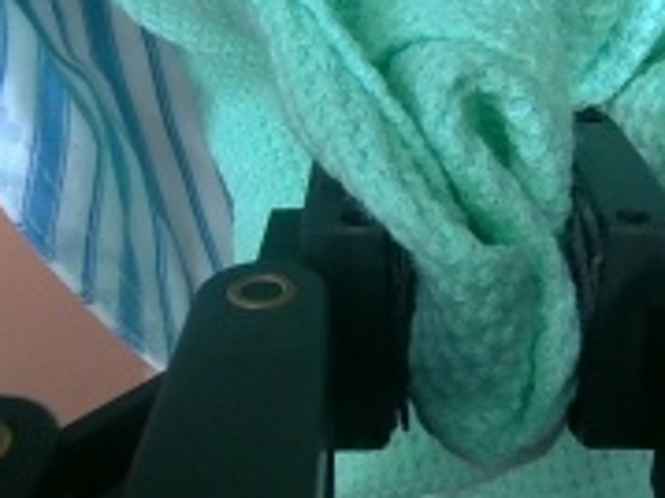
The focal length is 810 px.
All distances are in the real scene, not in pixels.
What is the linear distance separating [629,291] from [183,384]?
0.147 ft

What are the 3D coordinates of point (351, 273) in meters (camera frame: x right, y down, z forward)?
(0.002, 0.002, 0.085)

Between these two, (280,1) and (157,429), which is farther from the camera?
(280,1)

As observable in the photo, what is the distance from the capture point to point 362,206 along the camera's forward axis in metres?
0.087

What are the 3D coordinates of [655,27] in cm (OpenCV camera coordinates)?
(4.2, -2.9, 9.9)

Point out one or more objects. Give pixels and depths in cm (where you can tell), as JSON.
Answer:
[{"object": "green cloth", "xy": [492, 83], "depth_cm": 8.4}, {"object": "blue-and-white striped cloth", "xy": [16, 83]}]

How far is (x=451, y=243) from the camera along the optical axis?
8.3 centimetres

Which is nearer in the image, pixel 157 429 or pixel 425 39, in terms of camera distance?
pixel 157 429

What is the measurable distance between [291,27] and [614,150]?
0.040m

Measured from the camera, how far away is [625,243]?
0.259 feet

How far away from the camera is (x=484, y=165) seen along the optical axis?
8.5 centimetres

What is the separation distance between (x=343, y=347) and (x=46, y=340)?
5.24 inches

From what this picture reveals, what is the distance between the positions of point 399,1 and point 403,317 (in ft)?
0.118

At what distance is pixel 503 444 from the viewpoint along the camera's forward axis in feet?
0.293

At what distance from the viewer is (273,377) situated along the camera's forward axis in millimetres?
67

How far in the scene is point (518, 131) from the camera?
0.086 m

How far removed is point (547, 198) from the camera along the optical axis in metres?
0.087
